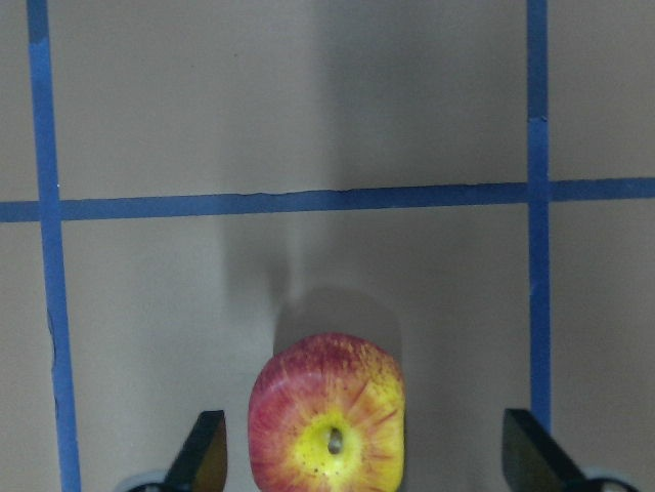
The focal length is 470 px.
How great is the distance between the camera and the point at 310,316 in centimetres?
23.5

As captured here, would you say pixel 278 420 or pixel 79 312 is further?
pixel 79 312

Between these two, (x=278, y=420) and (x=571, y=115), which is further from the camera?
(x=571, y=115)

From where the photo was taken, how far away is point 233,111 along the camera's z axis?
0.229 metres

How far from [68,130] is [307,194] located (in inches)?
4.74

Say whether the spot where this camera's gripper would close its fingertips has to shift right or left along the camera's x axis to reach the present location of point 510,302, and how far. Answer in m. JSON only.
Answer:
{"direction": "right", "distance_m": 0.076}

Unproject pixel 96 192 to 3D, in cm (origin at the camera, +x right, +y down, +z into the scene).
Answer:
(-11.5, -2.6, 23.1)

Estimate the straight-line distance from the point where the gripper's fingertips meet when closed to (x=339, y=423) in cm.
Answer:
2.3

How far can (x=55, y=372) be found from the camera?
0.237m

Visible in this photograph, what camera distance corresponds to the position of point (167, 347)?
23.6 cm

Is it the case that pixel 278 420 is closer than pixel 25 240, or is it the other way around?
pixel 278 420

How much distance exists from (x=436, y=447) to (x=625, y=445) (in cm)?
9.6

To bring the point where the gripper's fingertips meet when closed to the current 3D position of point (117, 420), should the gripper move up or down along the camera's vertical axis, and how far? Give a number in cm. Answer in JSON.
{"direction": "down", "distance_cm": 3.0}

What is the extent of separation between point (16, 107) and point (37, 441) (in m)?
0.167

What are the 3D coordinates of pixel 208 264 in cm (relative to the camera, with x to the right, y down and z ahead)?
(-6.1, 1.0, 23.3)

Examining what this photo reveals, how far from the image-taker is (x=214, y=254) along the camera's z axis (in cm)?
23.3

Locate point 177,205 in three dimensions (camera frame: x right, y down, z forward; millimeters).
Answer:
(-75, -19, 231)

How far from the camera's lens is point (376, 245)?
232 mm

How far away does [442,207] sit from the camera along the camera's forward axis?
0.230m

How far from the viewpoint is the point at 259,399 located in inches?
7.22

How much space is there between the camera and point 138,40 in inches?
8.93

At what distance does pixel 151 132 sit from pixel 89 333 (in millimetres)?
104

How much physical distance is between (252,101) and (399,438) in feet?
0.537

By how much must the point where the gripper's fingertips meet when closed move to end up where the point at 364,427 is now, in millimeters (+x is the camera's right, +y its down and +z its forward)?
(1, 10, 18)
